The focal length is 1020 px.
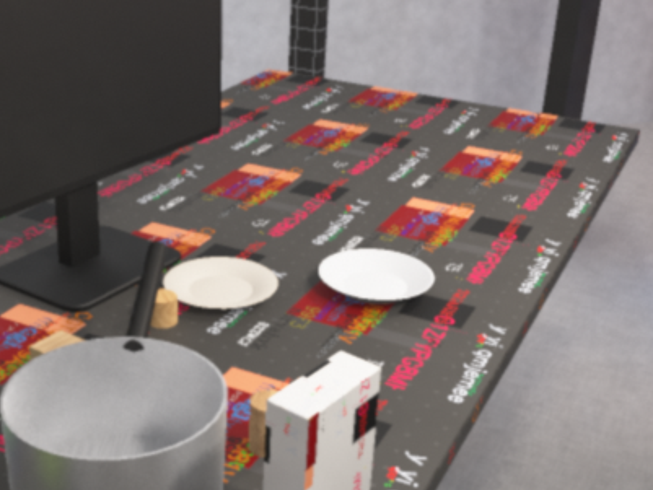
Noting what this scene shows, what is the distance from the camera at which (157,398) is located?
100.6 centimetres

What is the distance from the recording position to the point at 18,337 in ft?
3.930

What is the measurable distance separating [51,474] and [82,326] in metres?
0.428

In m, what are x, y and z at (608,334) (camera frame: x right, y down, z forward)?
(0.771, 0.246, 2.817)

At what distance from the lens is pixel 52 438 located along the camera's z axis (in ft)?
3.227

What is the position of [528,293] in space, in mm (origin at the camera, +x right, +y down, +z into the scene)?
(272, 66, 1384)

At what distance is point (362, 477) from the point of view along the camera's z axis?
858mm

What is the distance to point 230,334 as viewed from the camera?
4.052 feet

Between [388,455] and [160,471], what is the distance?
0.285 meters

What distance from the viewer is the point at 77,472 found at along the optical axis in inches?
31.94

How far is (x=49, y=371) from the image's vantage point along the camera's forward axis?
957 mm

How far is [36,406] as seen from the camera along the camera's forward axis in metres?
0.952

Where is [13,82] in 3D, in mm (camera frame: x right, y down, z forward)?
(-364, -190, 1171)

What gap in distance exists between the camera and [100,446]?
1004mm
